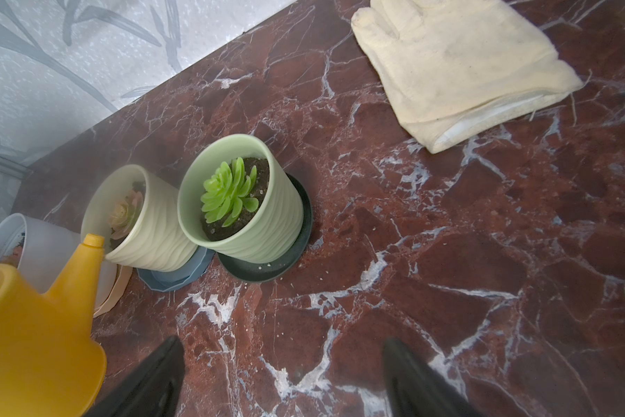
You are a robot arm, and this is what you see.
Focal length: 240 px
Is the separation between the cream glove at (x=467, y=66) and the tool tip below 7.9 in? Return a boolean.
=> false
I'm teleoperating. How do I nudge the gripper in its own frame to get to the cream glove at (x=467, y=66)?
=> 19.4 cm to the right, 10.4 cm up, 22.5 cm forward
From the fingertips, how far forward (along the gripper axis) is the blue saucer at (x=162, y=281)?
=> 18.1 cm
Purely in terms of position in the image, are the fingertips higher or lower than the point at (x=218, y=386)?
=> higher
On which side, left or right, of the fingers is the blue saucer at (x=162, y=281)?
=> left
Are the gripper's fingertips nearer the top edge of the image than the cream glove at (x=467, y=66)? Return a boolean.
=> false
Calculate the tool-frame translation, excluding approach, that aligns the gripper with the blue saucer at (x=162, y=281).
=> 16.2 cm to the left, 13.3 cm down
